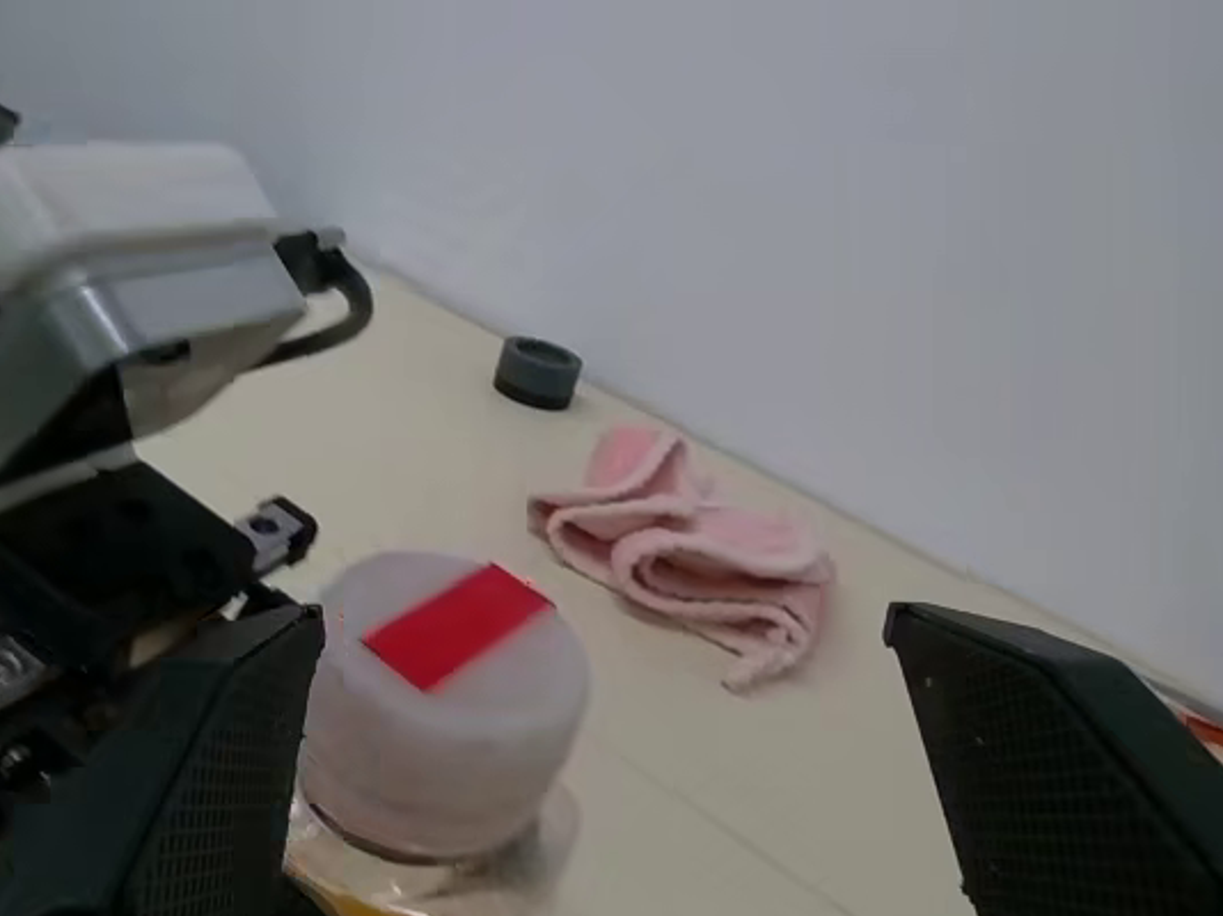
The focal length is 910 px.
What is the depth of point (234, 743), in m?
0.076
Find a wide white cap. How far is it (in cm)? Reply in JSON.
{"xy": [438, 775], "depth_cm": 11.7}
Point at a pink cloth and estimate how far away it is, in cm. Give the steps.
Location: (738, 575)
Endpoints: (587, 471), (813, 642)
Size in pixels = √((813 - 587)² + (642 - 471)²) = 283 px
Physical size ≈ 16.1 cm
Depth = focal length × physical size / size in pixels = 910 × 16.1 / 283 = 51.8 cm
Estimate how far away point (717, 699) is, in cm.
43.3
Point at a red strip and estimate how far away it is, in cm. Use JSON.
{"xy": [463, 621], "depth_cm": 13.0}
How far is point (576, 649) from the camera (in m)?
0.128
